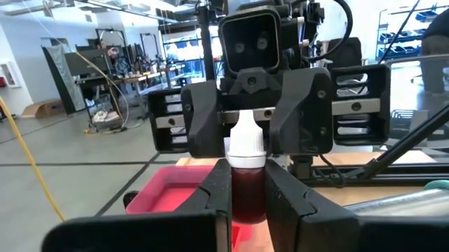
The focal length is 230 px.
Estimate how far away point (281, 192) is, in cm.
7.4
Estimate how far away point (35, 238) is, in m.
1.70
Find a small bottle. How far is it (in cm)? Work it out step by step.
Location: (247, 158)
Edges: (246, 110), (246, 223)
Size in the image = 223 - 110 = 113 px
Actual size ~ 4.9 cm
Depth = focal length * actual size / size in the image = 230 * 4.9 / 113 = 10.0 cm
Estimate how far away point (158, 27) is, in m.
5.21
